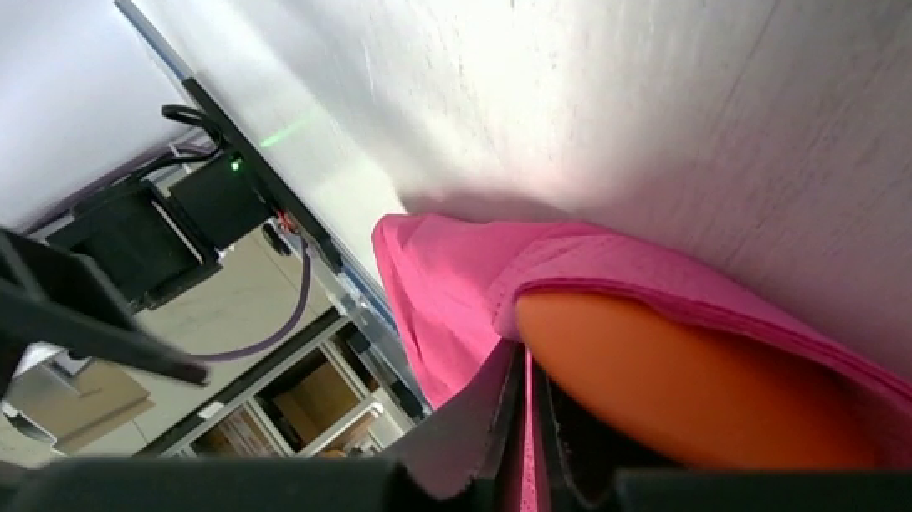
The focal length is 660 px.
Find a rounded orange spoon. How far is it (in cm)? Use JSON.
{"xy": [700, 404], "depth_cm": 7.9}
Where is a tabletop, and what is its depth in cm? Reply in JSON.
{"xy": [834, 62], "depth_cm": 5.8}
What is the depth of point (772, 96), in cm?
6.7
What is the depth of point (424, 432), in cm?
8.7
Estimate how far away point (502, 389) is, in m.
0.105
